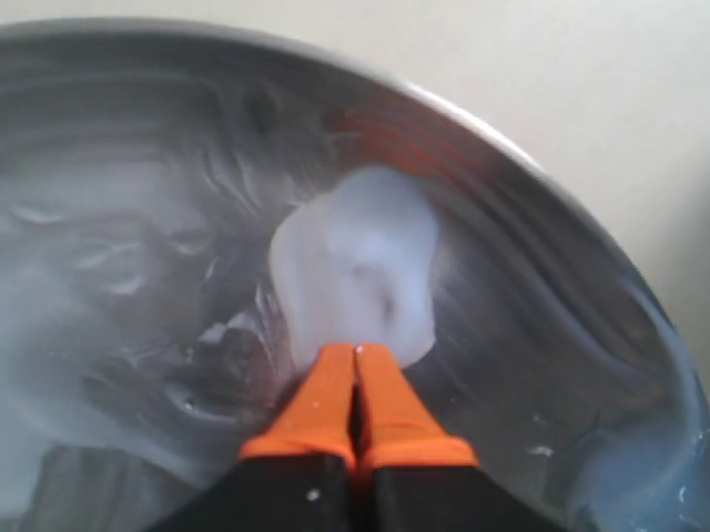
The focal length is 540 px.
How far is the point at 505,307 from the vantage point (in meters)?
0.134

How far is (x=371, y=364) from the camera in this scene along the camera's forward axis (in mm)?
105

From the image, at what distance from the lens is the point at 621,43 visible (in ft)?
0.462

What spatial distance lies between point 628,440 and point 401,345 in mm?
60

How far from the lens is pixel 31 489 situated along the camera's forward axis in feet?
0.383

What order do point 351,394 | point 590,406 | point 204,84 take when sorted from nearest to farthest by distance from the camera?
1. point 351,394
2. point 204,84
3. point 590,406

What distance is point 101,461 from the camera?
119 millimetres

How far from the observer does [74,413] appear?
0.118 metres

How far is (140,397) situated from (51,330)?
23 mm

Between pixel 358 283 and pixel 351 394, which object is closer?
pixel 351 394

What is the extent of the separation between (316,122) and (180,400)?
6.9 cm

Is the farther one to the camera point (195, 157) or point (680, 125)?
point (680, 125)

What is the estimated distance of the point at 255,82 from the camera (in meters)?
0.117

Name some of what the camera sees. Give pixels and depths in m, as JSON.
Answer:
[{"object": "round shiny silver steel plate", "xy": [530, 170], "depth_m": 0.124}]

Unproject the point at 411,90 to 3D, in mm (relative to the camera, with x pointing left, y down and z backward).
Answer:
(-13, -33, -119)

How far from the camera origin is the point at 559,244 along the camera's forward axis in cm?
12.9

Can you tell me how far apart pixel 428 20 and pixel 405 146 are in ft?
0.108

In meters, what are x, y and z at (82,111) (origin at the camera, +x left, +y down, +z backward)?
(0.056, -0.027, -0.115)
